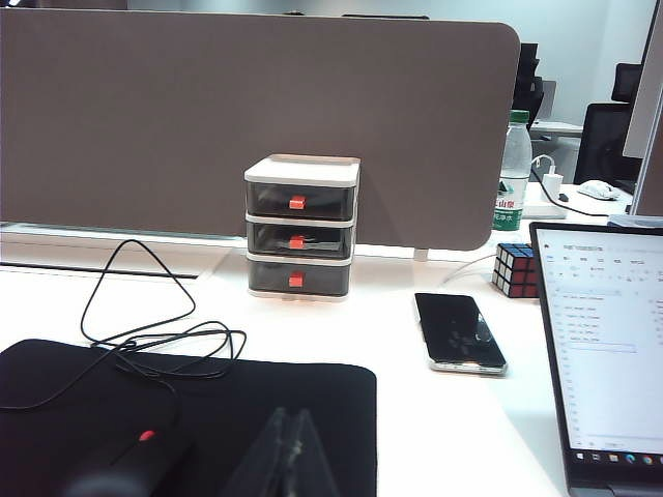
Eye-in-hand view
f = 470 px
**How distant is the bottle near x=513, y=172 from the phone near x=459, y=330? (in centimeters) Format: JSON**
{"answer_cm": 42.1}

**How far from the camera would you say the spot at pixel x=133, y=149 is? (in centimeters) Format: JSON**
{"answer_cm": 71.3}

**The open laptop near x=606, y=351 and the phone near x=459, y=330: which one is nearer to the camera? Format: JSON**
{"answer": "open laptop"}

**Looking at this photo, what's the depth of the black mouse mat near x=259, y=395? (in centimeters) Format: JSON**
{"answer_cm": 40.0}

